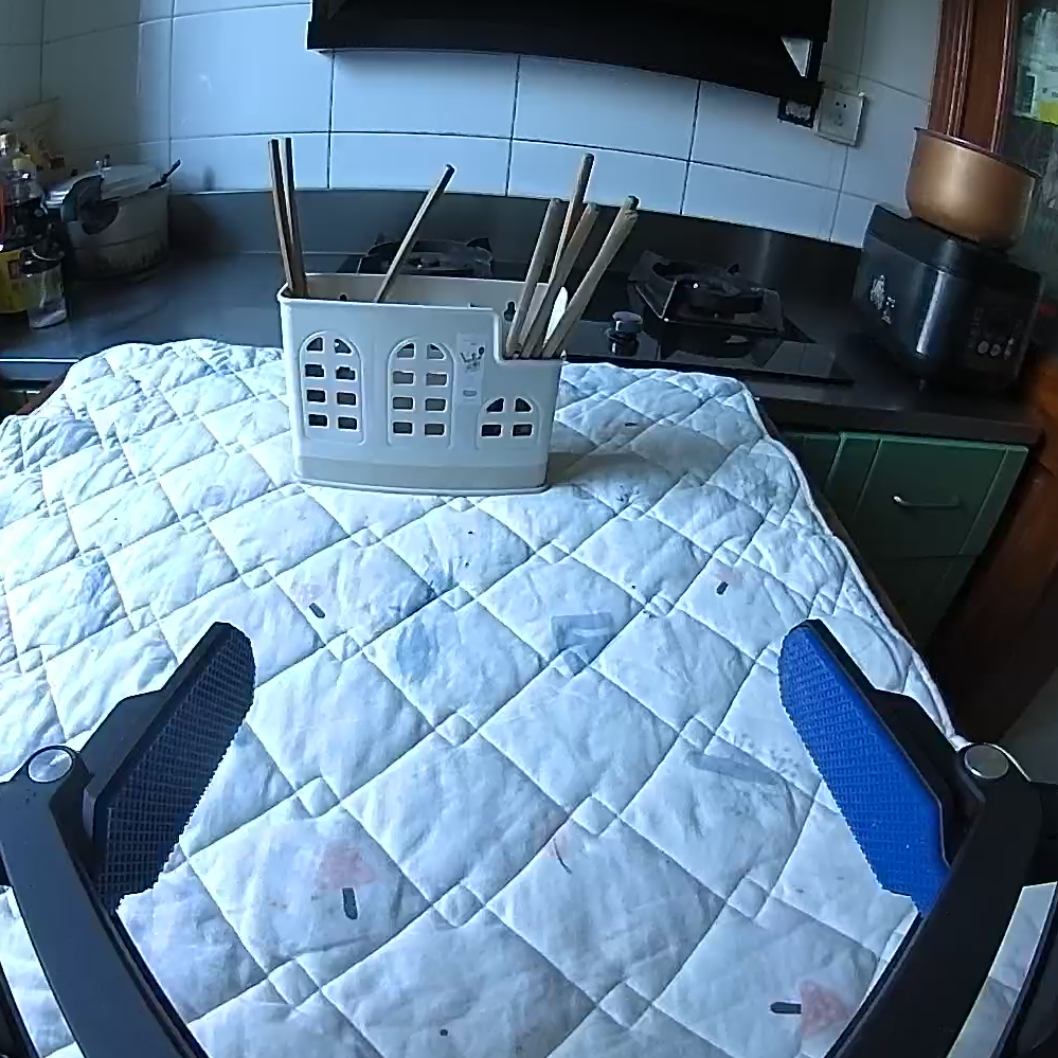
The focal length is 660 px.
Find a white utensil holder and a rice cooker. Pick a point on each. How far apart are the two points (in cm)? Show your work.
White utensil holder: at (405, 391), depth: about 43.6 cm
Rice cooker: at (110, 210), depth: about 86.5 cm
Offset across the image: about 67.3 cm
Depth offset = 86.5 - 43.6 = 42.9 cm
Straight-line distance = sqrt(offset across the image^2 + depth offset^2) = sqrt(67.3^2 + 42.9^2) = 79.8 cm
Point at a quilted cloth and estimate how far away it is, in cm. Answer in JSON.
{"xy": [516, 830], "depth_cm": 25.4}
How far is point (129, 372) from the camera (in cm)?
61.0
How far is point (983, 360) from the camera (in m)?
0.79
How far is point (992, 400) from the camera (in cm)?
83.7
